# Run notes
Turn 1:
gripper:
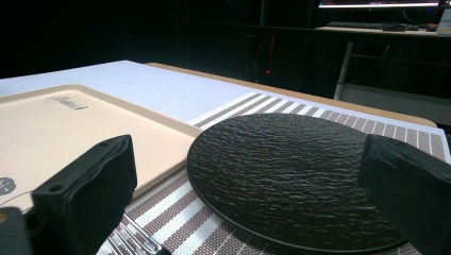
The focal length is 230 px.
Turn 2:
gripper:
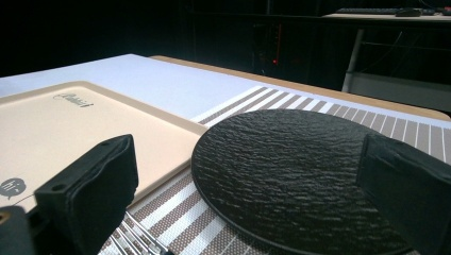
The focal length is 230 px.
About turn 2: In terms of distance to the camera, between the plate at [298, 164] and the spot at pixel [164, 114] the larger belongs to the spot at pixel [164, 114].
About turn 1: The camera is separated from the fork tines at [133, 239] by 6.5 in.
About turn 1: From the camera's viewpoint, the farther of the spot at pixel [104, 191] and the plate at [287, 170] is the plate at [287, 170].
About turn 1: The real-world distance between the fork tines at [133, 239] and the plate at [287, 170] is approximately 5.8 in.
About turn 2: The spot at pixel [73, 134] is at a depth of 11.8 in.
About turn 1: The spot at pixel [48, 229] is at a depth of 2.1 in.
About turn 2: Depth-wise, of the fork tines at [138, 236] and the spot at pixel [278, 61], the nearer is the fork tines at [138, 236].
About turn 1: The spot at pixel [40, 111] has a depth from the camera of 14.4 in.
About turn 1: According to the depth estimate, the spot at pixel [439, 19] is 45.3 in from the camera.
